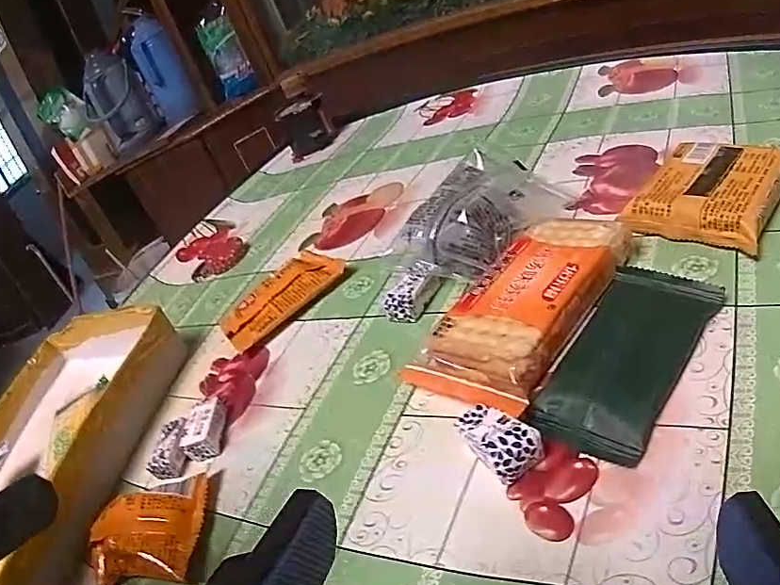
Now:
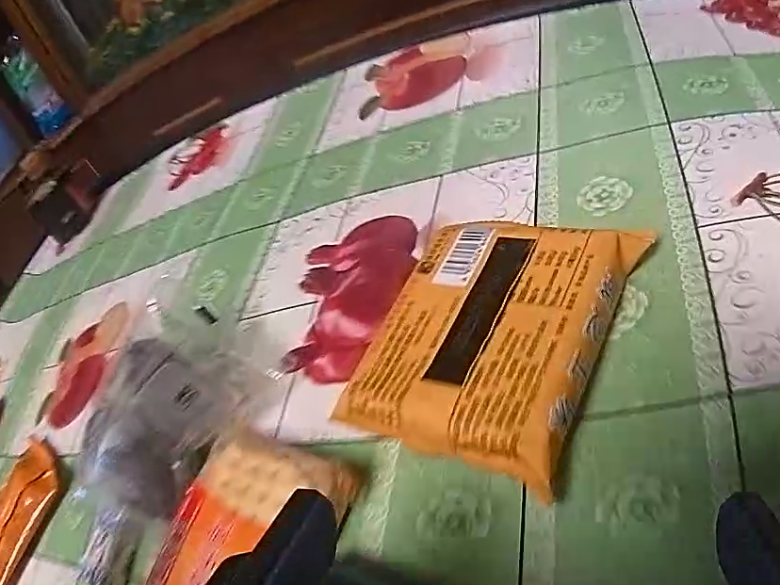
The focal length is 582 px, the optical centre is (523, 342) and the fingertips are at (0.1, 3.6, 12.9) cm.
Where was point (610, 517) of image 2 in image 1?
out of view
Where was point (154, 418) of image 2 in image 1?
[492, 200]
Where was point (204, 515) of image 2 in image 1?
[528, 251]
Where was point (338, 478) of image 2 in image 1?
[628, 236]
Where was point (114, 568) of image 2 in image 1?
[418, 300]
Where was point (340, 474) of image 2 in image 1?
[629, 236]
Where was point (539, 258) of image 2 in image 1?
[745, 155]
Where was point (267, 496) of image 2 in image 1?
[586, 237]
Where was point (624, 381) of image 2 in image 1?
out of view
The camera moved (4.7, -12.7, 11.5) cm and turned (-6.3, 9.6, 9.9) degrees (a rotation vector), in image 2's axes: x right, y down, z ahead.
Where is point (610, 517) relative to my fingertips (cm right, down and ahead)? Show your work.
Match in image 1: out of view, so can't triangulate
Estimated depth ≈ 14.7 cm
Right of the camera ≈ 2.3 cm
Down from the camera ≈ 4.6 cm
From the fingertips = (right, down, depth) - fingertips = (2.3, 4.6, 14.7) - (0.1, 3.6, 12.9) = (2.2, 1.0, 1.8) cm
Between the fingers? maybe
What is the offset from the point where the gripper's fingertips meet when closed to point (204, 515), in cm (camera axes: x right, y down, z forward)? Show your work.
Match in image 1: (528, 251)
Lens distortion: too large to triangulate
Estimated depth ≈ 15.7 cm
Right of the camera ≈ -10.0 cm
Down from the camera ≈ 5.5 cm
From the fingertips = (right, down, depth) - fingertips = (-10.0, 5.5, 15.7) - (0.1, 3.6, 12.9) = (-10.1, 1.9, 2.8) cm
Between the fingers? no
